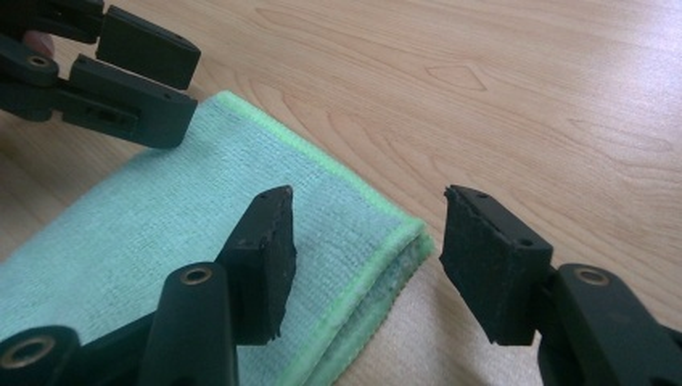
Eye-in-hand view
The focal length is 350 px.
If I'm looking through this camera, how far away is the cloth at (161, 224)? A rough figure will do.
The cloth at (161, 224) sits about 12 cm away.

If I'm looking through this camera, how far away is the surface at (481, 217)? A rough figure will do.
The surface at (481, 217) sits about 8 cm away.

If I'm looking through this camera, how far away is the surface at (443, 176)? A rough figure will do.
The surface at (443, 176) sits about 14 cm away.

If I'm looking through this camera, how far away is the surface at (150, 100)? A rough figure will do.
The surface at (150, 100) sits about 13 cm away.

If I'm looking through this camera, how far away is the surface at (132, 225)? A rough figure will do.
The surface at (132, 225) sits about 12 cm away.

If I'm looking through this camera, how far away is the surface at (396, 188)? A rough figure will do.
The surface at (396, 188) sits about 14 cm away.

